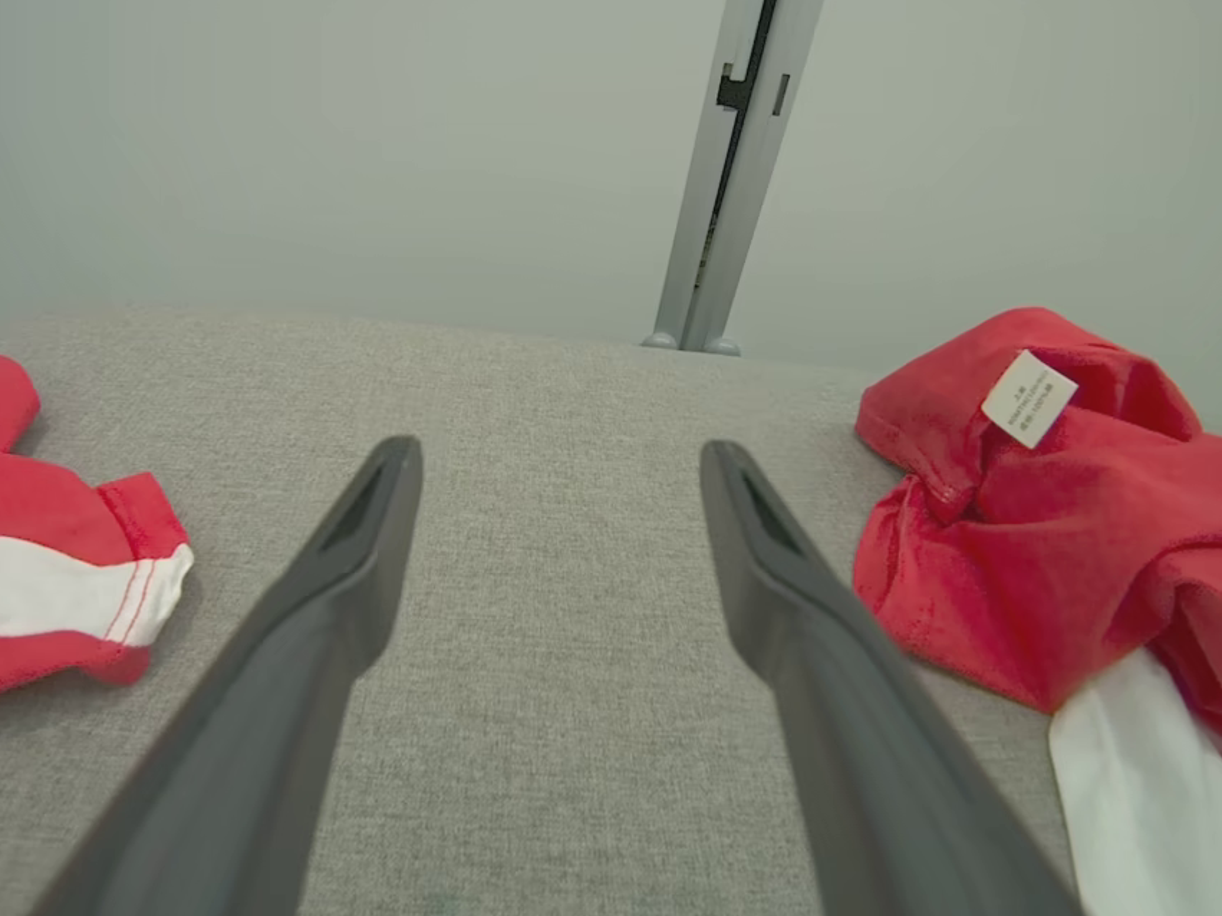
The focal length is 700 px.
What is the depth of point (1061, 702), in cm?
21.6
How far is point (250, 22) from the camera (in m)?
0.584
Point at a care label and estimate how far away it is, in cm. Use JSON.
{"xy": [1027, 401], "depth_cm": 24.3}
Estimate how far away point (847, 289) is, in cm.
71.9
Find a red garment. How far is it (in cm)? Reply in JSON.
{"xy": [1109, 541], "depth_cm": 20.6}
